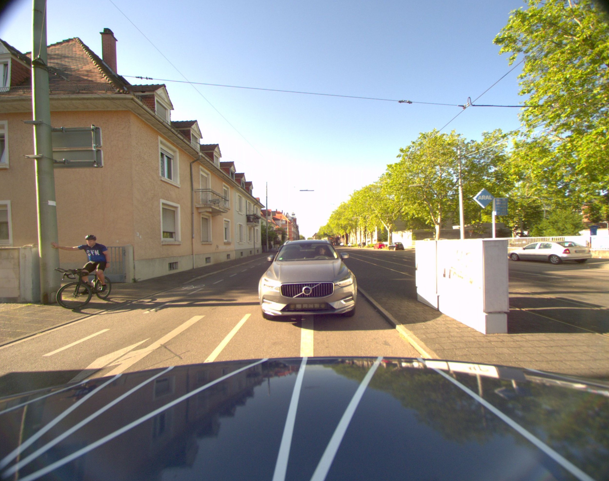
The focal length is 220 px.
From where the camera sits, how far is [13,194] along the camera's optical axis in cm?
932

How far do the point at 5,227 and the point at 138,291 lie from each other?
24.6 ft

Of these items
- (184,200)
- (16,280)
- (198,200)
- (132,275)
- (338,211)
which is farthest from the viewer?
(338,211)

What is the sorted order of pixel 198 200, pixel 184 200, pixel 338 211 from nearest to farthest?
pixel 184 200 < pixel 198 200 < pixel 338 211

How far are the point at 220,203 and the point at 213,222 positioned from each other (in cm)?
189

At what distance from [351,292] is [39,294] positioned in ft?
26.0

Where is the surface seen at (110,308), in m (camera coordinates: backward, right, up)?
(-6.30, -5.50, -1.93)

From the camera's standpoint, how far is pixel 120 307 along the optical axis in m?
6.46

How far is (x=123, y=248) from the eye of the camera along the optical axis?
9.26 m

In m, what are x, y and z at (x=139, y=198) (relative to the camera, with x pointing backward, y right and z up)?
(-9.78, -7.18, 1.80)

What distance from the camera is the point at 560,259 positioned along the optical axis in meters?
13.4

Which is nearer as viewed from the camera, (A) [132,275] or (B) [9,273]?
(B) [9,273]

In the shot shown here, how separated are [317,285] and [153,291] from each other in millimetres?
7513

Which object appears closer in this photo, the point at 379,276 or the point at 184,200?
the point at 379,276

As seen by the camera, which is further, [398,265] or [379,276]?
[398,265]

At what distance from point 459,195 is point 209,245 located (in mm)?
28666

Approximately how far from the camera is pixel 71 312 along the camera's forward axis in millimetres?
5842

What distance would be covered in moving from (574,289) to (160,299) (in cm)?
1265

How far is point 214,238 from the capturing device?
56.9 ft

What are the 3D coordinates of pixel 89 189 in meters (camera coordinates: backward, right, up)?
(-9.31, -8.89, 2.11)

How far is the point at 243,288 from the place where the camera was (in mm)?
8692

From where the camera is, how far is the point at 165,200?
1153 cm

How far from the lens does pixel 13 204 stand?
30.6ft
